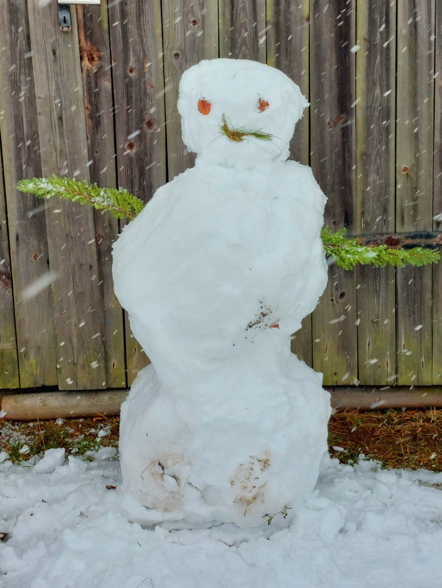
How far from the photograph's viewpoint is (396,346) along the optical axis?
287 cm

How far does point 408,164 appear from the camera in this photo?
105 inches

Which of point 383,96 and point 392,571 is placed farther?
point 383,96

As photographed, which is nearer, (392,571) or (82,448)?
(392,571)

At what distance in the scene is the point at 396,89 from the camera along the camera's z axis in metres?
2.59

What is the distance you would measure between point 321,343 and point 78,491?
159 cm

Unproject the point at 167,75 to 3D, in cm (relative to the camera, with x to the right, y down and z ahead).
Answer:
(-29, -120, 254)

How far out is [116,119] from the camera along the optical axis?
8.47ft

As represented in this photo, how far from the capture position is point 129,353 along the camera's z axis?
2.84 meters

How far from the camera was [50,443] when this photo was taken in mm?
2627

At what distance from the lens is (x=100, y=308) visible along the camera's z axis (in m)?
2.78

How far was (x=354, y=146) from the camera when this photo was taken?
2.63m

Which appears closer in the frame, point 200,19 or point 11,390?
point 200,19

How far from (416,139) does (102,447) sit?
2.50 meters

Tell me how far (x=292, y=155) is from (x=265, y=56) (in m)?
0.55

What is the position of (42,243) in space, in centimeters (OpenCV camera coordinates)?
(-106, -30, 273)

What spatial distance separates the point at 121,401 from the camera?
294 centimetres

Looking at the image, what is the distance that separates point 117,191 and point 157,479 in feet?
4.10

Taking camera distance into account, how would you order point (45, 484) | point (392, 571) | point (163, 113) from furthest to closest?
point (163, 113), point (45, 484), point (392, 571)

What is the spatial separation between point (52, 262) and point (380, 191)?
195 centimetres

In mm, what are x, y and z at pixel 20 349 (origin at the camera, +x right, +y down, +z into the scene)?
(-1229, 343, 2834)

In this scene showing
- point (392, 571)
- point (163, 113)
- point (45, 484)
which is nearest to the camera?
point (392, 571)

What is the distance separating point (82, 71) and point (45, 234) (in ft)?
3.06
